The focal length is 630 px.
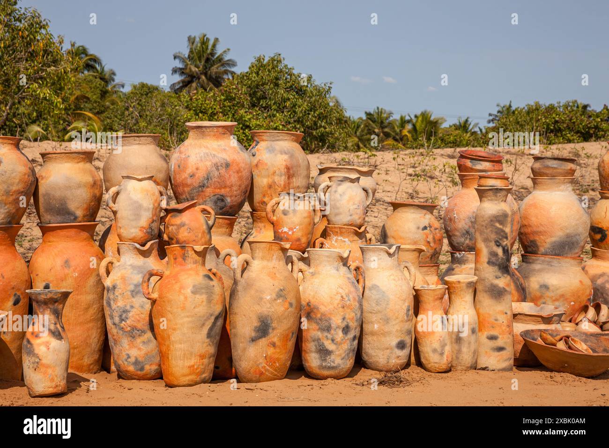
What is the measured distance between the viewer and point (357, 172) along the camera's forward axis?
5.93m

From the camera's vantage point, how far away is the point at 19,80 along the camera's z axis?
11.3m

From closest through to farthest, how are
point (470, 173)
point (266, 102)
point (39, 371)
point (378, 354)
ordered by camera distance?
point (39, 371)
point (378, 354)
point (470, 173)
point (266, 102)

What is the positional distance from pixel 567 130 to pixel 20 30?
1363 cm

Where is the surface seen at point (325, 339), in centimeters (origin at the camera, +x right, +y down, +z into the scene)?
(16, 88, 480)

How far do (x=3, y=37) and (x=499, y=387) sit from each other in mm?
10336

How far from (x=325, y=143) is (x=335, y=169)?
29.2 feet

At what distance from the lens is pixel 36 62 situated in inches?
449

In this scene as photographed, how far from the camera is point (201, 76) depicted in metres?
33.2

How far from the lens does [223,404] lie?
13.7ft

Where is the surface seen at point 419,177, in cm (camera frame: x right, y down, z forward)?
(221, -89, 1217)

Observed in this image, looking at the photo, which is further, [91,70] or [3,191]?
[91,70]

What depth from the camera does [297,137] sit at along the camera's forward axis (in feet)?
20.1

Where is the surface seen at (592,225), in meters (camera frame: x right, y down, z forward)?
(3.06, 0.01, 6.71)

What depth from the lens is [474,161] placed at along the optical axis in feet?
21.1

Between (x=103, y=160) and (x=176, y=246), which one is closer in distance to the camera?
(x=176, y=246)

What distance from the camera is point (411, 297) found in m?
5.12

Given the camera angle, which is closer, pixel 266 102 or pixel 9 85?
pixel 9 85

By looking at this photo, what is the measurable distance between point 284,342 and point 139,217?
4.83 feet

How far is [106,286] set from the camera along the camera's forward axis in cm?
482

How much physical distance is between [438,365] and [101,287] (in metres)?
2.81

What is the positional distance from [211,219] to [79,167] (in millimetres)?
1185

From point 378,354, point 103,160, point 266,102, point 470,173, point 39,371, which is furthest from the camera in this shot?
point 266,102
